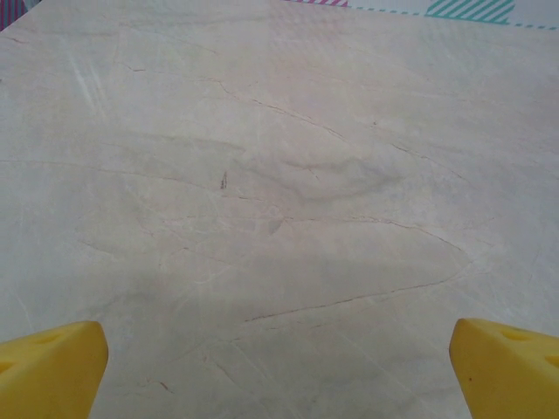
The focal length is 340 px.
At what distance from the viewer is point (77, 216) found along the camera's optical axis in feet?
0.578

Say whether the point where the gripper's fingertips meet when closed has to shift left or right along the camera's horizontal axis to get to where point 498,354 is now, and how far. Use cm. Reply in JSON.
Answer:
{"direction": "right", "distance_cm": 4.8}

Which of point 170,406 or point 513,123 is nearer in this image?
point 170,406

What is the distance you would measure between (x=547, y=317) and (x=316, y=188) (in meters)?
0.125

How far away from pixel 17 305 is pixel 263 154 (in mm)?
144

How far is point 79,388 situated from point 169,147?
153mm

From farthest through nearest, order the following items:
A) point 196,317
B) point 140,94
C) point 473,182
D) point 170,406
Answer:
point 140,94
point 473,182
point 196,317
point 170,406

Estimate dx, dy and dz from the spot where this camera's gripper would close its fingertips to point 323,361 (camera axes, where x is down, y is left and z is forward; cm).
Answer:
(2.7, -1.9, 4.7)

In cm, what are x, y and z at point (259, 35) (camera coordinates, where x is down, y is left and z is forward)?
(-15.7, 1.3, 30.6)

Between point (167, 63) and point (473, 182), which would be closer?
point (473, 182)

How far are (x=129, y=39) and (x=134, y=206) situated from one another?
18.7 cm

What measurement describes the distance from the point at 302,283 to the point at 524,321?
0.335 feet

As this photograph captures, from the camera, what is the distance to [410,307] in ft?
0.511

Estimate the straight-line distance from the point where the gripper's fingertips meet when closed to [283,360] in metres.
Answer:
0.053

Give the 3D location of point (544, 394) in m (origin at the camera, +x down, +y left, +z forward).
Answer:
(0.034, -0.050, 0.063)

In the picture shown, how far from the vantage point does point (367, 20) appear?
1.111ft

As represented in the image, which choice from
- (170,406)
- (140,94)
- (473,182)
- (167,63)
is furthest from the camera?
(167,63)

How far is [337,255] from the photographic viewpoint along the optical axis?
0.171 meters

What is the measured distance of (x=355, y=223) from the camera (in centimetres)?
18.3

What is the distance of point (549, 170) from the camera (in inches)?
8.54

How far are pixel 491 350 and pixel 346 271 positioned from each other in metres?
0.090

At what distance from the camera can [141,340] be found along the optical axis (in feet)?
0.463

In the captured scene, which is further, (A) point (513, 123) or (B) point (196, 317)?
(A) point (513, 123)

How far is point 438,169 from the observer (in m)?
0.212

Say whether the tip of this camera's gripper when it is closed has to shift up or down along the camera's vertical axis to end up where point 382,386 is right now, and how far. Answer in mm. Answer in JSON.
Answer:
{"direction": "down", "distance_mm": 35}

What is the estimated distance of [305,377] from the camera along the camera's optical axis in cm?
13.6

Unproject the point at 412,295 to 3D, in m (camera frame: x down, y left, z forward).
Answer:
(0.040, -0.065, 0.159)
